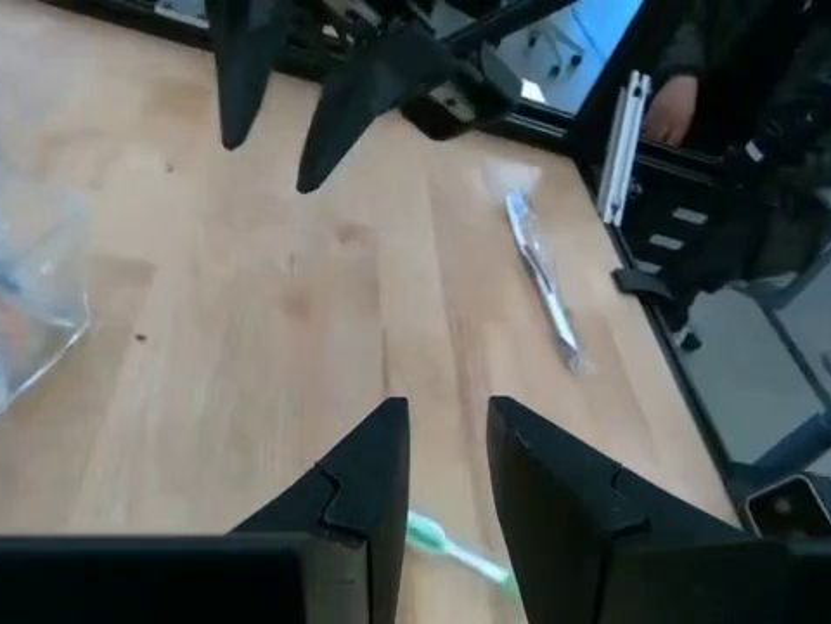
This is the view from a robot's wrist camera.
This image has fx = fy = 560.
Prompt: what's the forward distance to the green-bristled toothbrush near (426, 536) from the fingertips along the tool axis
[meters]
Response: 0.120 m

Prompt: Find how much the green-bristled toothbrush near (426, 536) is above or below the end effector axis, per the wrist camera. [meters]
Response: 0.135 m down

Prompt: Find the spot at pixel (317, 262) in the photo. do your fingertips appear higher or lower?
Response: lower

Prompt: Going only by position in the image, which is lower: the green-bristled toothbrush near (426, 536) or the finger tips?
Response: the green-bristled toothbrush near (426, 536)

